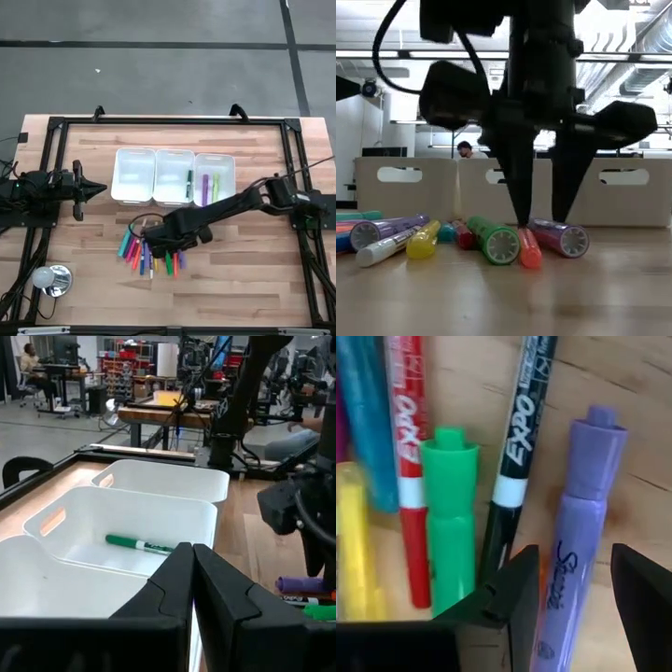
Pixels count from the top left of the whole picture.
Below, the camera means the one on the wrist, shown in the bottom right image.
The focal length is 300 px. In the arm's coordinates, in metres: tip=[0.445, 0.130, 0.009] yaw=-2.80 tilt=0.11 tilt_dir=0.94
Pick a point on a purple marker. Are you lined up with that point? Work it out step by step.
Purple marker: at (571, 541)
Spot straight below the gripper: (579, 555)
Gap right in the picture ~ -0.003 m
Gap up in the picture ~ 0.006 m
Picture right, in the arm's axes = (cos(yaw), sin(yaw)) = (cos(-2.80), sin(-2.80)) = (-0.942, -0.335)
Picture up, in the arm's axes = (-sin(yaw), cos(yaw)) = (0.335, -0.942)
Move = gap right * picture right + gap up * picture up = -0.003 * (-0.942, -0.335) + 0.006 * (0.335, -0.942) = (0.005, -0.005) m
New position = tip + move = (0.445, 0.130) + (0.005, -0.005) = (0.450, 0.125) m
Distance to move = sqrt(0.005**2 + (-0.005)**2) = 0.007 m
Lined up (within 0.02 m)? 0.007 < 0.02, so yes
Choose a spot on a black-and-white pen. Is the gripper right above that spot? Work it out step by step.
Black-and-white pen: at (516, 457)
Spot straight below the gripper: (579, 555)
Gap right in the picture ~ -0.021 m
Gap up in the picture ~ 0.035 m
Picture right, in the arm's axes = (cos(yaw), sin(yaw)) = (cos(-2.80), sin(-2.80)) = (-0.942, -0.335)
Picture up, in the arm's axes = (-sin(yaw), cos(yaw)) = (0.335, -0.942)
Move = gap right * picture right + gap up * picture up = -0.021 * (-0.942, -0.335) + 0.035 * (0.335, -0.942) = (0.032, -0.026) m
New position = tip + move = (0.445, 0.130) + (0.032, -0.026) = (0.477, 0.104) m
Distance to move = sqrt(0.032**2 + (-0.026)**2) = 0.041 m
Lined up (within 0.02 m)? 0.041 >= 0.02, so no
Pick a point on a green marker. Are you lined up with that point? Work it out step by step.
Green marker: at (452, 513)
Spot straight below the gripper: (579, 555)
Gap right in the picture ~ -0.044 m
Gap up in the picture ~ 0.017 m
Picture right, in the arm's axes = (cos(yaw), sin(yaw)) = (cos(-2.80), sin(-2.80)) = (-0.942, -0.335)
Picture up, in the arm's axes = (-sin(yaw), cos(yaw)) = (0.335, -0.942)
Move = gap right * picture right + gap up * picture up = -0.044 * (-0.942, -0.335) + 0.017 * (0.335, -0.942) = (0.047, -0.001) m
New position = tip + move = (0.445, 0.130) + (0.047, -0.001) = (0.492, 0.129) m
Distance to move = sqrt(0.047**2 + (-0.001)**2) = 0.047 m
Lined up (within 0.02 m)? 0.047 >= 0.02, so no
